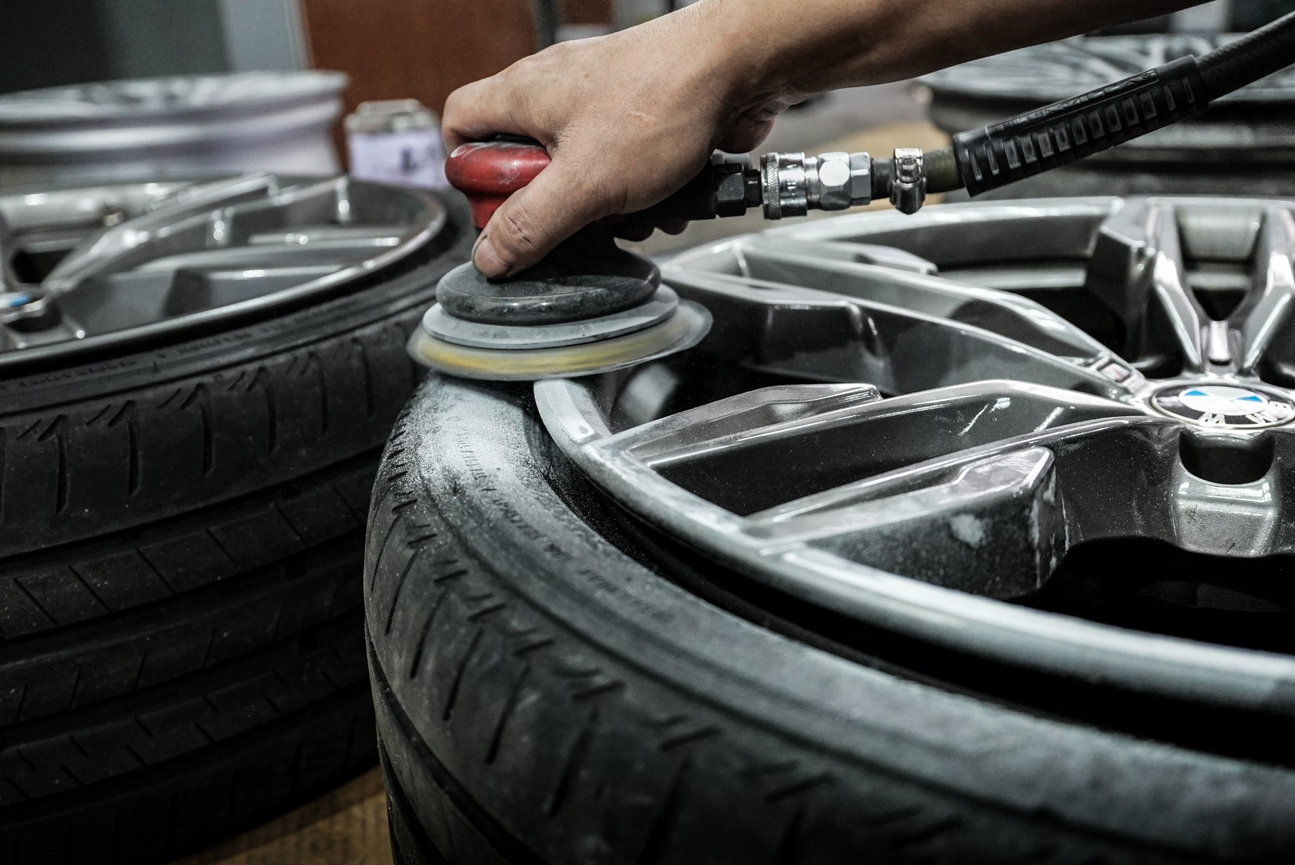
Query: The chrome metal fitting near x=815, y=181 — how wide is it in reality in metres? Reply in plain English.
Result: Close to 0.026 m.
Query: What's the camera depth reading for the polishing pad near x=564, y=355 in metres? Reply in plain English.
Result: 0.783 m or so.
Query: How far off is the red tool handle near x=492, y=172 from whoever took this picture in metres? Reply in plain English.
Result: Roughly 0.783 m.
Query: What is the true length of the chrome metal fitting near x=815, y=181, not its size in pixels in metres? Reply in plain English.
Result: Looks like 0.055 m.
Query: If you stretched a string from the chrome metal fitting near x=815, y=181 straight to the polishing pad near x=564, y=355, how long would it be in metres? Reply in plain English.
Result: Roughly 0.155 m in a straight line.
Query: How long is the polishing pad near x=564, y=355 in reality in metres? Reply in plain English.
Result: It comes to about 0.145 m.
